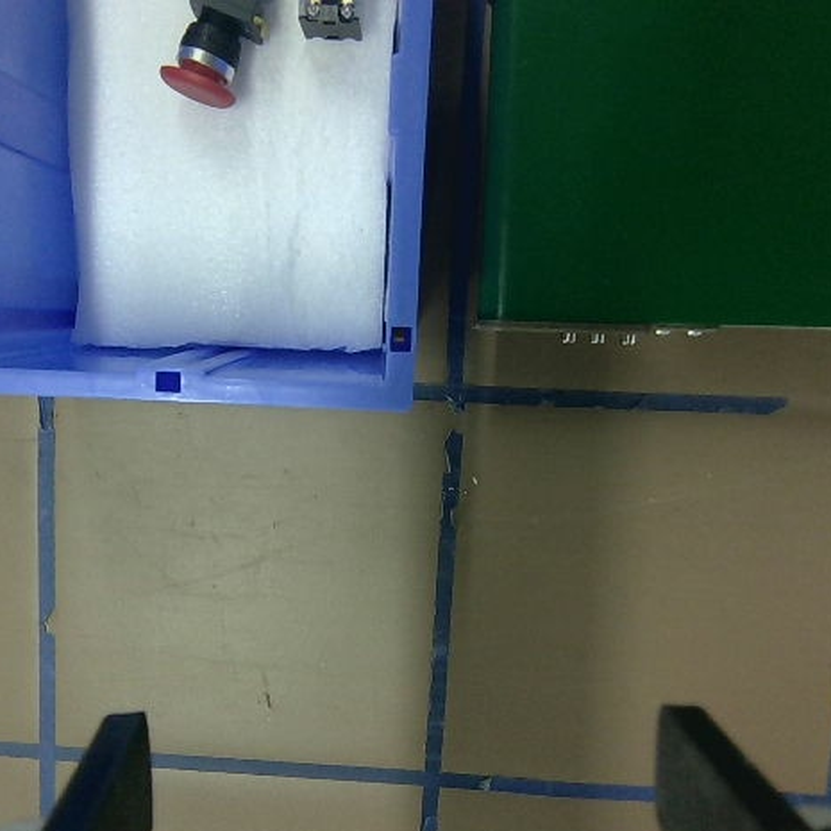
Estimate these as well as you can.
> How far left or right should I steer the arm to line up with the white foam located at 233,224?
66 mm left
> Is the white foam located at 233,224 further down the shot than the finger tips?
No
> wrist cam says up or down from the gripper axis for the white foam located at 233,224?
Up
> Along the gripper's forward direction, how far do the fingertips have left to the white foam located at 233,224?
290 mm
